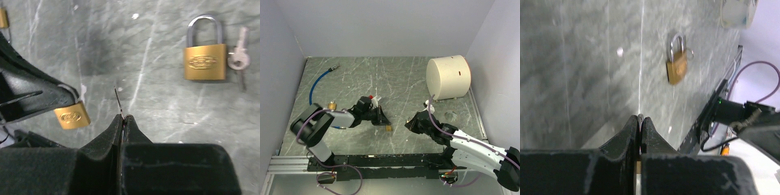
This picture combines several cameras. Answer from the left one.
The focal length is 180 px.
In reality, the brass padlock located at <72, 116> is 4 cm wide.
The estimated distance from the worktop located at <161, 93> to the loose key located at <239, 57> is 9 cm.
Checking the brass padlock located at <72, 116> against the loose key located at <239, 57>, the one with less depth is the loose key.
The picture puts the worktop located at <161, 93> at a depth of 21 cm.
